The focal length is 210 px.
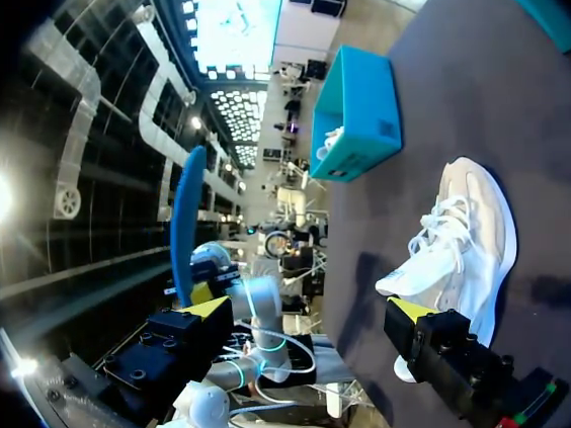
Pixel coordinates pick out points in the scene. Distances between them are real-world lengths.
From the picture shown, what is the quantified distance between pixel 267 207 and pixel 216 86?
4467mm

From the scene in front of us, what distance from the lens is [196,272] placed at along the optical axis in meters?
0.324

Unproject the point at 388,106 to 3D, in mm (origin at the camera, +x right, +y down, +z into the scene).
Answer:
(230, -254, 408)

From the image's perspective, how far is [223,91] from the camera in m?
5.961

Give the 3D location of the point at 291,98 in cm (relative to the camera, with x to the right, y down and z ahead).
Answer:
(9.0, -363.5, 602.7)

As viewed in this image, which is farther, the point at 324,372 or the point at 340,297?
the point at 324,372

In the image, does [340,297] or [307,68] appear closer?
[340,297]

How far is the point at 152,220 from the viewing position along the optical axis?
16.433 feet

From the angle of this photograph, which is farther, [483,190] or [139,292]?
[139,292]

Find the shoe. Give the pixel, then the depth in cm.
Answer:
[458, 249], 15.2 cm

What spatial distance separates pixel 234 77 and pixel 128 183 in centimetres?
430.4

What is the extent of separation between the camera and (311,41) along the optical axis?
3905mm

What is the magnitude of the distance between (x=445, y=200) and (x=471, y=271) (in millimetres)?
86

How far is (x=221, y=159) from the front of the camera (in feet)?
23.628

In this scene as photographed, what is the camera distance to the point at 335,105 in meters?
0.723

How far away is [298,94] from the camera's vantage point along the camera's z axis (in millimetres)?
5954

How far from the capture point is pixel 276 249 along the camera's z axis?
3.423 metres

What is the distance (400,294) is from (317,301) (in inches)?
162.78
